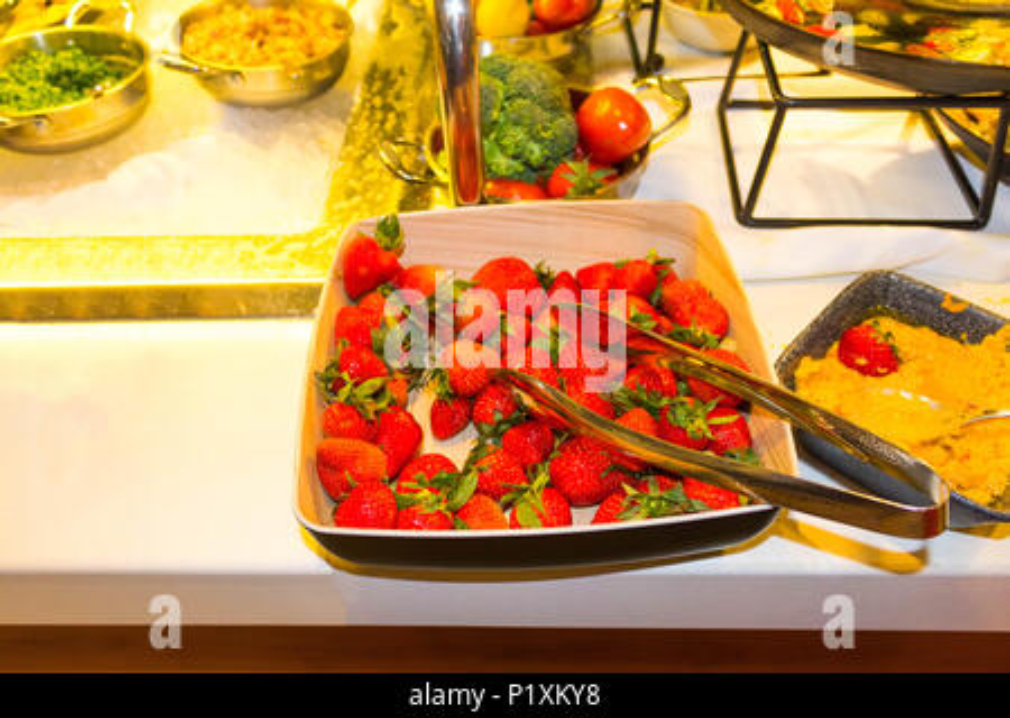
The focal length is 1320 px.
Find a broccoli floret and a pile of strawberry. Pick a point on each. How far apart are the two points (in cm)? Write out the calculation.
Broccoli floret: pixel (524, 117), depth ≈ 91.4 cm
Pile of strawberry: pixel (501, 420), depth ≈ 74.5 cm
Gap in the image plane ≈ 20.2 cm
Depth gap = 91.4 − 74.5 = 16.9 cm
Straight-line distance = √(gap in the image plane² + depth gap²) = √(20.2² + 16.9²) = 26.3 cm
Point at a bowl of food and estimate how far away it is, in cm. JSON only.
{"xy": [483, 434], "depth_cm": 74.9}
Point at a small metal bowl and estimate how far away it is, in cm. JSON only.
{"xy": [577, 97], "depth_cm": 96.1}
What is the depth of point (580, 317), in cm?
76.7
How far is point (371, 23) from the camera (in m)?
1.148
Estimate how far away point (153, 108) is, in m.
1.057
